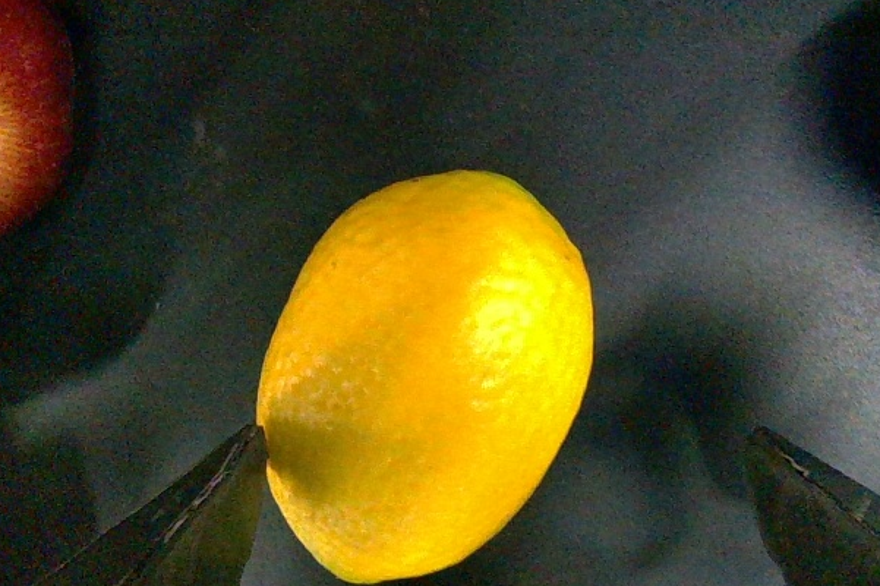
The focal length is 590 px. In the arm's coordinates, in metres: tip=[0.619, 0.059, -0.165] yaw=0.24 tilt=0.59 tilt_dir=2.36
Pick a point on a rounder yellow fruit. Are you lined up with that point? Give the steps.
Rounder yellow fruit: pixel (428, 362)
Where the gripper would land: (498, 448)
Offset right in the picture ≈ -0.006 m
Offset up in the picture ≈ 0.016 m
Picture right, in the arm's axes = (cos(yaw), sin(yaw)) = (cos(0.24), sin(0.24)) = (0.971, 0.238)
Picture up, in the arm's axes = (-sin(yaw), cos(yaw)) = (-0.238, 0.971)
Move = offset right × picture right + offset up × picture up = -0.006 × (0.971, 0.238) + 0.016 × (-0.238, 0.971) = (-0.010, 0.014) m
New position = tip + move = (0.619, 0.059) + (-0.010, 0.014) = (0.609, 0.073) m
Length of the move = √((-0.010)² + 0.014²) = 0.017 m
Lined up (within 0.02 m)? 0.017 < 0.02, so yes
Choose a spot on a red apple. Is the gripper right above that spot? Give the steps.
Red apple: pixel (28, 50)
Where the gripper would land: (498, 448)
Offset right in the picture ≈ -0.108 m
Offset up in the picture ≈ 0.079 m
Picture right, in the arm's axes = (cos(yaw), sin(yaw)) = (cos(0.24), sin(0.24)) = (0.971, 0.238)
Picture up, in the arm's axes = (-sin(yaw), cos(yaw)) = (-0.238, 0.971)
Move = offset right × picture right + offset up × picture up = -0.108 × (0.971, 0.238) + 0.079 × (-0.238, 0.971) = (-0.124, 0.051) m
New position = tip + move = (0.619, 0.059) + (-0.124, 0.051) = (0.495, 0.110) m
Length of the move = √((-0.124)² + 0.051²) = 0.134 m
Lined up (within 0.02 m)? 0.134 ≥ 0.02, so no
